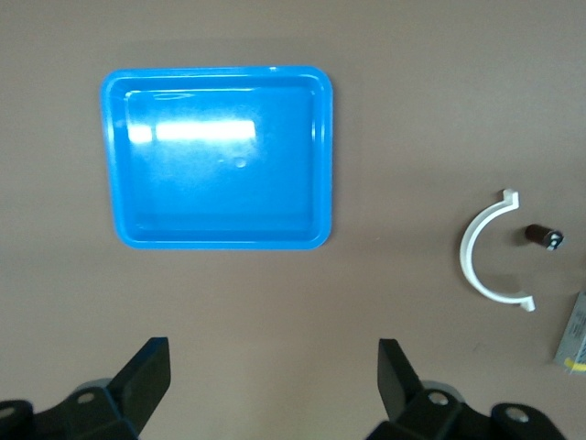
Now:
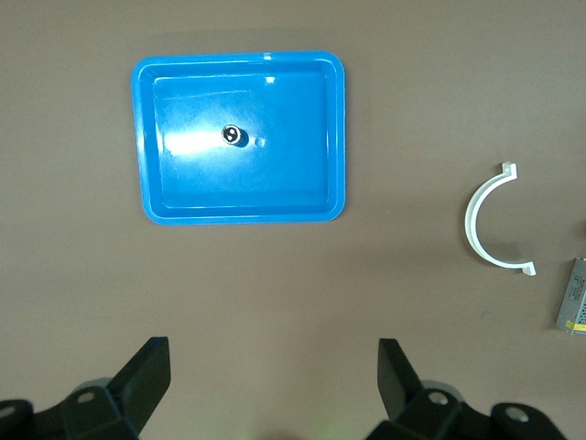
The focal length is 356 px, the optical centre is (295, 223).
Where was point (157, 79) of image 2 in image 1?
[129, 92]
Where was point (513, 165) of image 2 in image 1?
[515, 193]
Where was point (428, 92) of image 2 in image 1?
[425, 112]
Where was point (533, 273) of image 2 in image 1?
[532, 308]
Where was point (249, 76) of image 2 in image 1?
[229, 91]
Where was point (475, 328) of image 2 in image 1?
[467, 362]
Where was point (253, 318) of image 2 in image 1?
[232, 346]
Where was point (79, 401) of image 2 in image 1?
on the gripper
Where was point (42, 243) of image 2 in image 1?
[10, 263]
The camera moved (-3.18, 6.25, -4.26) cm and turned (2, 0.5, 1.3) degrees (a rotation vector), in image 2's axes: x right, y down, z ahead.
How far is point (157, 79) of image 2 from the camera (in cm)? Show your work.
Same point in image 1: (129, 92)
Lens distortion: small
With the camera's turn undone = (129, 92) rotated by (-2, -0.5, -1.3) degrees = (124, 109)
Disparity in x = 124 - 157 = -33 px
Pixels from centre = 124 - 295 = -171 px
Depth = (focal length × move right - pixels from centre × move ahead) / disparity = (356 × (-3.18) - (-171) × (-4.26)) / (-33) = (-1132.08 - 728.46) / (-33) = -1860.54 / (-33) = 56.4 cm
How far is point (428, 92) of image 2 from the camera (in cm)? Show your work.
Same point in image 1: (425, 112)
Lens distortion: small
With the camera's turn undone = (425, 112) rotated by (-2, -0.5, -1.3) degrees = (418, 123)
Disparity in y = 123 - 92 = 31 px
Pixels from centre = 123 - 223 = -100 px
Depth = (focal length × move down - pixels from centre × move ahead) / disparity = (356 × 6.25 - (-100) × (-4.26)) / 31 = (2225 - 426) / 31 = 1799 / 31 = 58.0 cm
